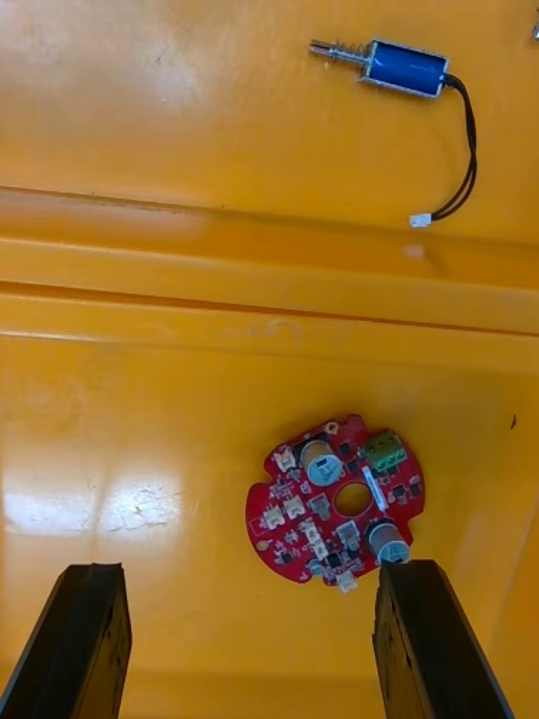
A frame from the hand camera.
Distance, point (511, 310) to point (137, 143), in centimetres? 15.5
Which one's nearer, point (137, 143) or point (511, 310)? point (511, 310)
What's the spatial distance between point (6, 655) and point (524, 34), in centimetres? 40.3
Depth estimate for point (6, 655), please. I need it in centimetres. 32.5
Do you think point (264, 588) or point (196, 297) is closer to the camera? point (196, 297)
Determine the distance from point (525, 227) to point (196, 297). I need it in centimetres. 15.2
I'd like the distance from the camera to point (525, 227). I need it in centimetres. 24.1
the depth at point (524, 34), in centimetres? 21.0
